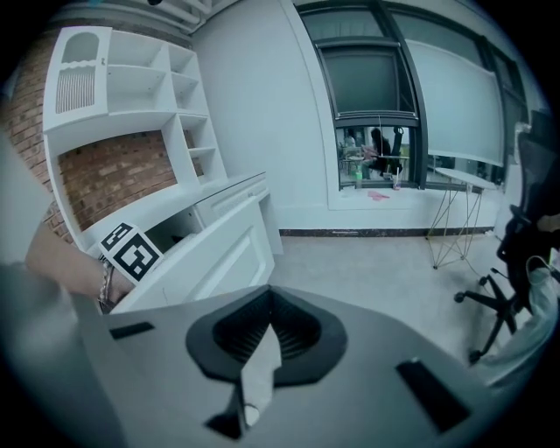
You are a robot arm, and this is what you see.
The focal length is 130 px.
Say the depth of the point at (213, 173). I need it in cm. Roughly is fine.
97
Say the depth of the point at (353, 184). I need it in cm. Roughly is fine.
116
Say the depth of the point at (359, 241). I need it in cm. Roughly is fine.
108
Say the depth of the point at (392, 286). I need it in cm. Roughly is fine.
67
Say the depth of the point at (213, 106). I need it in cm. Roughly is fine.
91
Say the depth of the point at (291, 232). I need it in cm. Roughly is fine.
136
